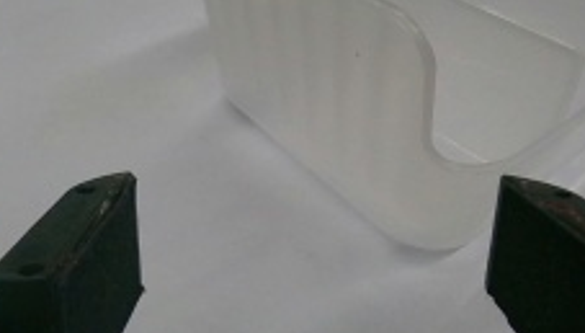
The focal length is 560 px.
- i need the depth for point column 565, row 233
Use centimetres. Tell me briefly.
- From where the picture was taken, point column 565, row 233 is about 8.3 cm away.
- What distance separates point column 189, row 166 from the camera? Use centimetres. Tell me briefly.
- The camera is separated from point column 189, row 166 by 22.4 cm.
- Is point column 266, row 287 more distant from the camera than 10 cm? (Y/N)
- Y
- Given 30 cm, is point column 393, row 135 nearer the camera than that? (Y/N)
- Y
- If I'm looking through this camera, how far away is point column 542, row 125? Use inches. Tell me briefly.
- Measured from the camera, point column 542, row 125 is 7.7 in away.
